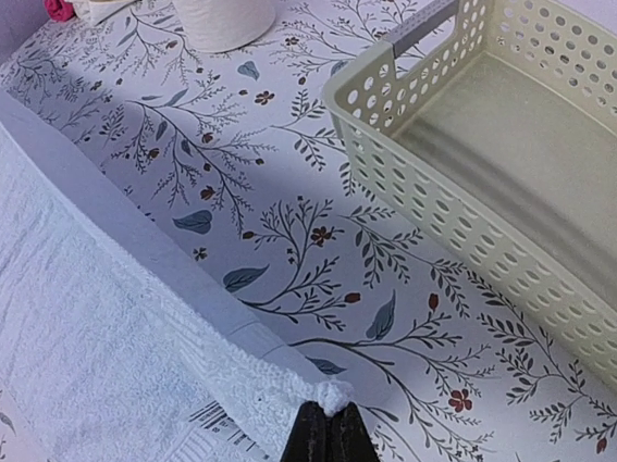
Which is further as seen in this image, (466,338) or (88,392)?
(88,392)

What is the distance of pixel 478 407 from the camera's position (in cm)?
18.5

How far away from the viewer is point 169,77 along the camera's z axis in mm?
349

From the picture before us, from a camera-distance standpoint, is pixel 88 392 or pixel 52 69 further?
pixel 52 69

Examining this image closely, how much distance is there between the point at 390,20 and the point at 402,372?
327 millimetres

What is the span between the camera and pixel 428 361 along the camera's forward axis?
0.664 feet

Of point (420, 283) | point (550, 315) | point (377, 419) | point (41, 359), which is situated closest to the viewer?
point (550, 315)

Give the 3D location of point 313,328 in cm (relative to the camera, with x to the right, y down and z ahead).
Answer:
(0.3, 6.0, 22.3)

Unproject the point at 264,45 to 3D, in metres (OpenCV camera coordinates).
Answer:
(-0.045, -0.188, 0.342)

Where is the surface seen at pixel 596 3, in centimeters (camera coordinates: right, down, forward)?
(24.9, -19.9, 21.1)

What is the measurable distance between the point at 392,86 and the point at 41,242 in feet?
1.092

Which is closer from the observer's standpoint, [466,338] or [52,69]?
[466,338]

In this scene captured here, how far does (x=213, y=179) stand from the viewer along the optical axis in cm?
28.1

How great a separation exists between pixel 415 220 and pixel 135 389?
0.725 feet

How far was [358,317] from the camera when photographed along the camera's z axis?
0.725 ft

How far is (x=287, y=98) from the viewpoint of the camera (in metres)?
0.304

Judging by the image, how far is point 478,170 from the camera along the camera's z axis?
0.245 meters

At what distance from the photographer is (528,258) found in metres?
0.150

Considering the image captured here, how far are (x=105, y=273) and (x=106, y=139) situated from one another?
0.148 m

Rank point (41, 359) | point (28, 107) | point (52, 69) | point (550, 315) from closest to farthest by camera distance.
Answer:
point (550, 315), point (41, 359), point (28, 107), point (52, 69)

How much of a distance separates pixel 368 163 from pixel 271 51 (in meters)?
0.196

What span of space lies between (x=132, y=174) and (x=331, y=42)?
0.730 feet

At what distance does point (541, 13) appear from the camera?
21.8cm
